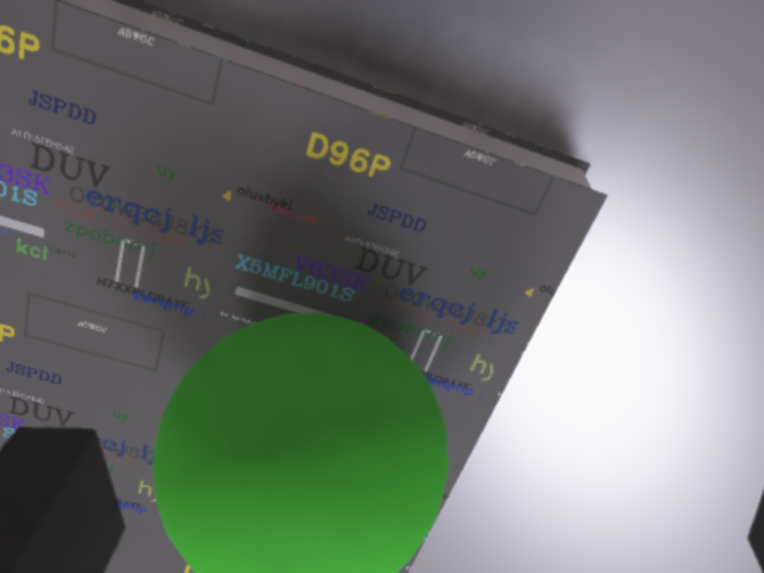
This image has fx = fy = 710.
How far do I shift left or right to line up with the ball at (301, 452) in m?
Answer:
0.026 left
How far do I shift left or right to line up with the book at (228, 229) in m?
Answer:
0.052 left
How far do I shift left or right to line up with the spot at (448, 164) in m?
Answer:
0.002 right
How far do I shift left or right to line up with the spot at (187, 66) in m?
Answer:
0.055 left
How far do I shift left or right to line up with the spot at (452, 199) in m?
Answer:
0.003 right
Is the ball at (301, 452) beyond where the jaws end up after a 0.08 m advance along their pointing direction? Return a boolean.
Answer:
false
